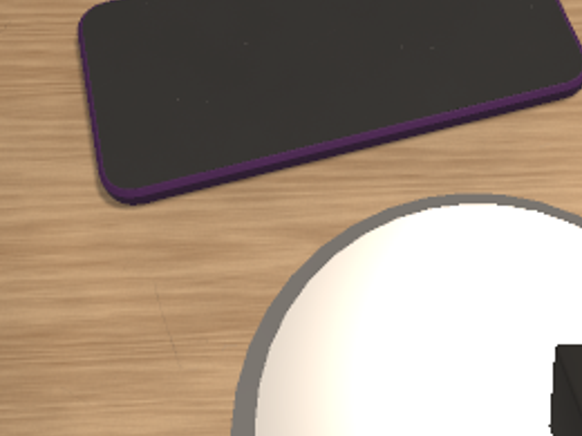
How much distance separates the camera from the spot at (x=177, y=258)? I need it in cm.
26.3 centimeters from the camera.
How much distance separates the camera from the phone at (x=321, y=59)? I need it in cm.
27.8 centimeters from the camera.
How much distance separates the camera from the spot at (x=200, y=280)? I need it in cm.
26.0 centimeters from the camera.
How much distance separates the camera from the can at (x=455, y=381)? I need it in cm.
12.9 centimeters from the camera.
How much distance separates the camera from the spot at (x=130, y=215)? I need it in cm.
27.0 centimeters from the camera.
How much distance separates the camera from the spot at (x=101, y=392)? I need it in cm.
24.9 centimeters from the camera.
